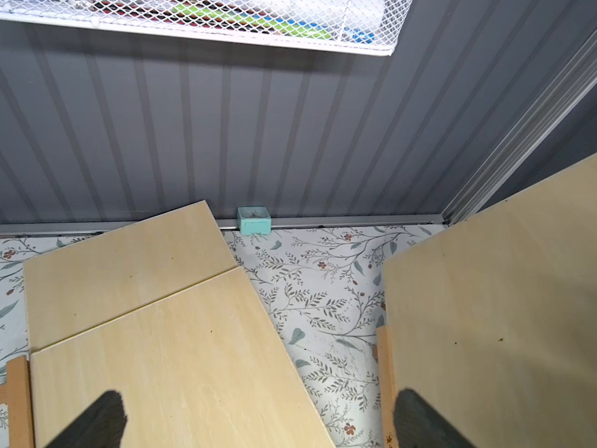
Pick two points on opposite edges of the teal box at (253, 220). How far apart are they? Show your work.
Physical size ≈ 6.1 cm
Edge pixels: (238, 220), (271, 220)
Size in the image = 271 - 238 = 33 px
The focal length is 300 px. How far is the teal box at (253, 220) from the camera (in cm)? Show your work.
Distance = focal length × physical size / size in the image = 300 × 6.1 / 33 = 55.5 cm
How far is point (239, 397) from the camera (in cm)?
36.1
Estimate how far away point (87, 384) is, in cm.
35.8
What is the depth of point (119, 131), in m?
0.445
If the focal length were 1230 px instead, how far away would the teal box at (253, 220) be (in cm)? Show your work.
Distance = focal length × physical size / size in the image = 1230 × 6.1 / 33 = 227.4 cm
